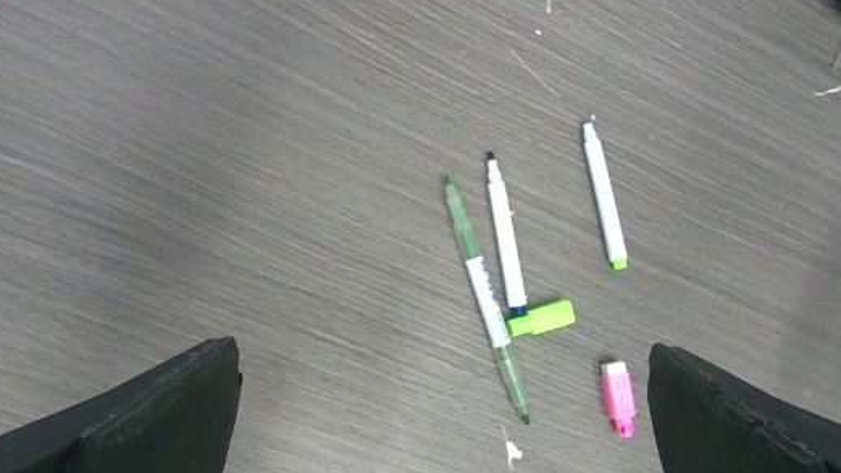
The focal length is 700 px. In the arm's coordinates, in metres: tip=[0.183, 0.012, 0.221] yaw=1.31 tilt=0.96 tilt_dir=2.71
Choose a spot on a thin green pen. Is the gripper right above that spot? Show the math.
Thin green pen: pixel (489, 309)
Going straight down, the gripper lands at: (350, 334)
Offset right in the picture ≈ 0.071 m
Offset up in the picture ≈ 0.014 m
Picture right, in the arm's axes = (cos(yaw), sin(yaw)) = (cos(1.31), sin(1.31)) = (0.258, 0.966)
Picture up, in the arm's axes = (-sin(yaw), cos(yaw)) = (-0.966, 0.258)
Move = offset right · picture right + offset up · picture up = 0.071 · (0.258, 0.966) + 0.014 · (-0.966, 0.258) = (0.005, 0.072) m
Goal = tip + move = (0.183, 0.012) + (0.005, 0.072) = (0.188, 0.084) m
Distance to move = √(0.005² + 0.072²) = 0.072 m
Lined up (within 0.02 m)? 0.072 ≥ 0.02, so no
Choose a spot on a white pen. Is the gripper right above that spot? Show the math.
White pen: pixel (502, 225)
Going straight down, the gripper lands at: (350, 334)
Offset right in the picture ≈ 0.079 m
Offset up in the picture ≈ 0.058 m
Picture right, in the arm's axes = (cos(yaw), sin(yaw)) = (cos(1.31), sin(1.31)) = (0.258, 0.966)
Picture up, in the arm's axes = (-sin(yaw), cos(yaw)) = (-0.966, 0.258)
Move = offset right · picture right + offset up · picture up = 0.079 · (0.258, 0.966) + 0.058 · (-0.966, 0.258) = (-0.036, 0.091) m
Goal = tip + move = (0.183, 0.012) + (-0.036, 0.091) = (0.147, 0.103) m
Distance to move = √((-0.036)² + 0.091²) = 0.098 m
Lined up (within 0.02 m)? 0.098 ≥ 0.02, so no
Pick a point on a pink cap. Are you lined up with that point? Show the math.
Pink cap: pixel (617, 386)
Going straight down, the gripper lands at: (350, 334)
Offset right in the picture ≈ 0.142 m
Offset up in the picture ≈ -0.027 m
Picture right, in the arm's axes = (cos(yaw), sin(yaw)) = (cos(1.31), sin(1.31)) = (0.258, 0.966)
Picture up, in the arm's axes = (-sin(yaw), cos(yaw)) = (-0.966, 0.258)
Move = offset right · picture right + offset up · picture up = 0.142 · (0.258, 0.966) + (-0.027) · (-0.966, 0.258) = (0.063, 0.130) m
Goal = tip + move = (0.183, 0.012) + (0.063, 0.130) = (0.246, 0.142) m
Distance to move = √(0.063² + 0.130²) = 0.144 m
Lined up (within 0.02 m)? 0.144 ≥ 0.02, so no
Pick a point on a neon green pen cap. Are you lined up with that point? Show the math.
Neon green pen cap: pixel (551, 317)
Going straight down, the gripper lands at: (350, 334)
Offset right in the picture ≈ 0.104 m
Offset up in the picture ≈ 0.009 m
Picture right, in the arm's axes = (cos(yaw), sin(yaw)) = (cos(1.31), sin(1.31)) = (0.258, 0.966)
Picture up, in the arm's axes = (-sin(yaw), cos(yaw)) = (-0.966, 0.258)
Move = offset right · picture right + offset up · picture up = 0.104 · (0.258, 0.966) + 0.009 · (-0.966, 0.258) = (0.018, 0.103) m
Goal = tip + move = (0.183, 0.012) + (0.018, 0.103) = (0.201, 0.115) m
Distance to move = √(0.018² + 0.103²) = 0.105 m
Lined up (within 0.02 m)? 0.105 ≥ 0.02, so no
